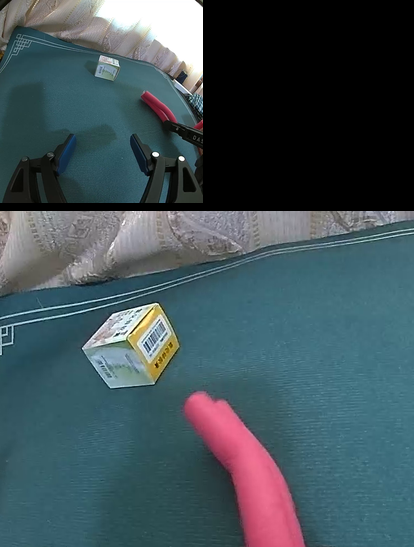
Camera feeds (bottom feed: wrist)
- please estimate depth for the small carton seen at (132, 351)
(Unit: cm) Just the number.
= 23.5
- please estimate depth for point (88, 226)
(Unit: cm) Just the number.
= 38.0
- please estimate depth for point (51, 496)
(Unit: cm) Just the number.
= 21.2
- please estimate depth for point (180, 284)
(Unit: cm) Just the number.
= 39.9
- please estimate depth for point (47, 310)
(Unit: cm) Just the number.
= 46.2
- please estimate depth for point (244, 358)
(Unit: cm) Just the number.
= 23.2
